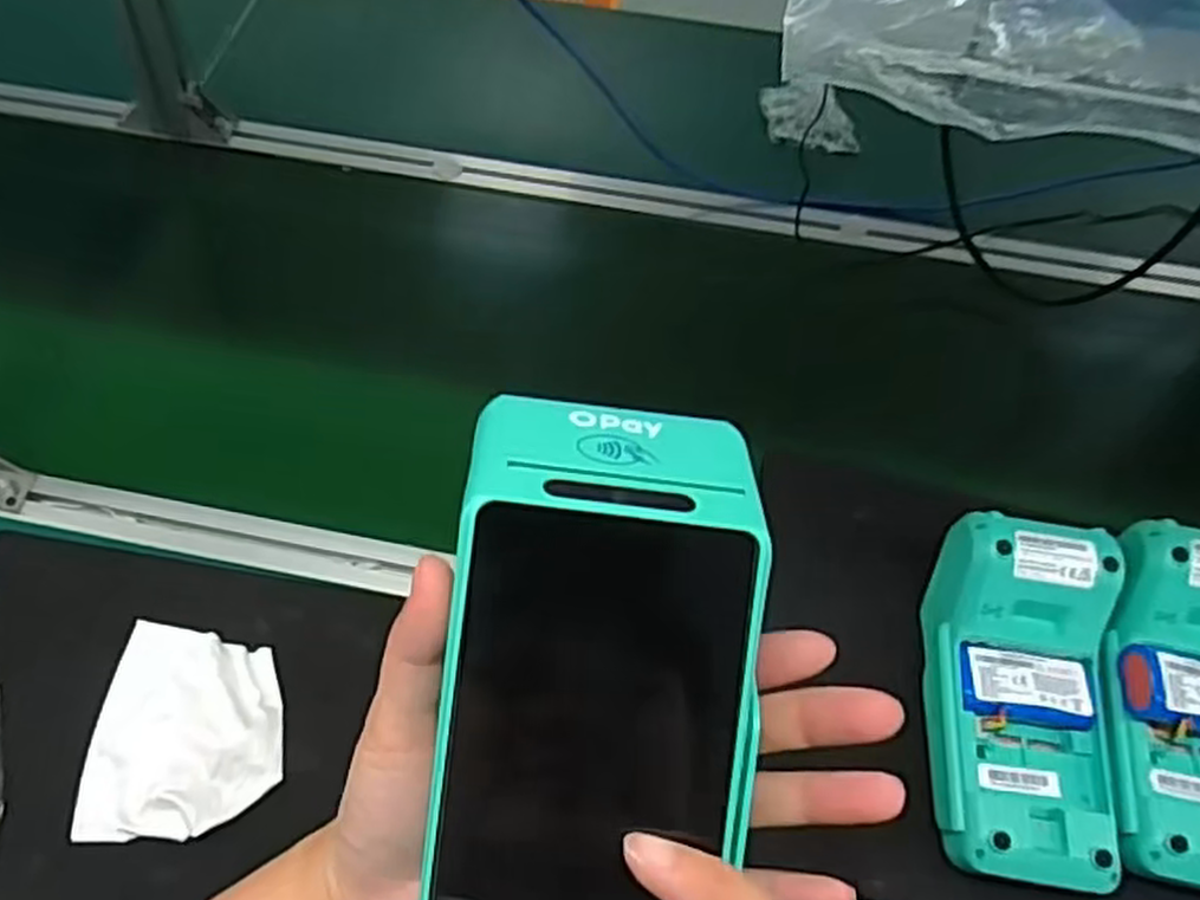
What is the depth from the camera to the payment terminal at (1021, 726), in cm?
44.8
